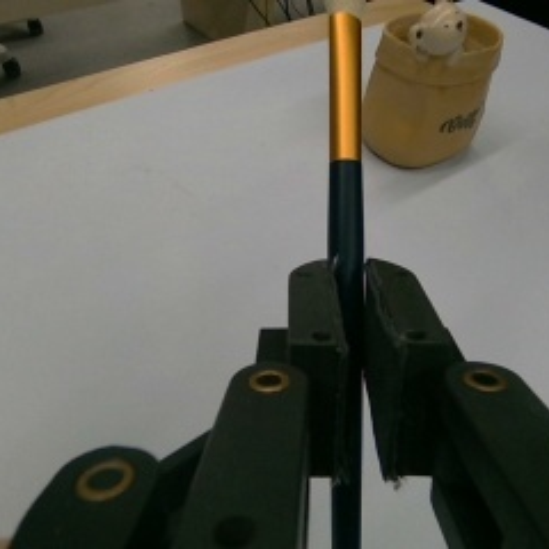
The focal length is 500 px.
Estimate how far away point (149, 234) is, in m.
0.29
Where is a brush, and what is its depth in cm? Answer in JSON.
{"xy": [344, 104], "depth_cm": 9.6}
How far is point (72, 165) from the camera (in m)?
0.33
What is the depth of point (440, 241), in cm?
29.1
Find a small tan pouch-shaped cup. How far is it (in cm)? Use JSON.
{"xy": [431, 90], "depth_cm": 29.6}
